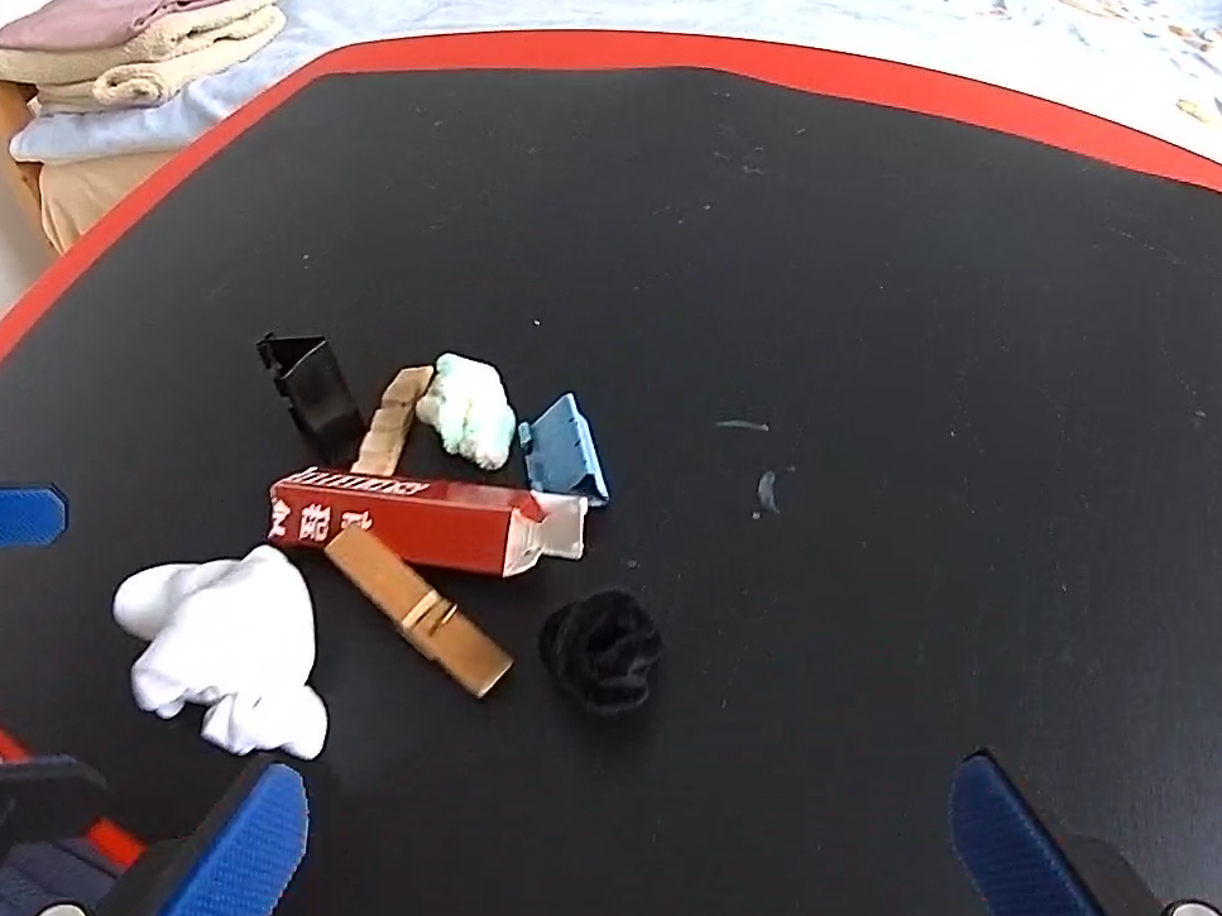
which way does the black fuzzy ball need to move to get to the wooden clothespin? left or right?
Left
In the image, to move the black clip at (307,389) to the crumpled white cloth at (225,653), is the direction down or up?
Down
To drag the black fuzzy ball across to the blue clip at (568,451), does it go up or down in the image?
Up
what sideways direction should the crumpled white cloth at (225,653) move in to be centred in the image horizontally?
Right
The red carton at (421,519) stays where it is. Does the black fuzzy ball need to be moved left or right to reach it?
Left
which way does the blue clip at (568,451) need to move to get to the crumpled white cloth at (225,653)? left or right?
Left
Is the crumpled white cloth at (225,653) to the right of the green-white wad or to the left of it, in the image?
Left
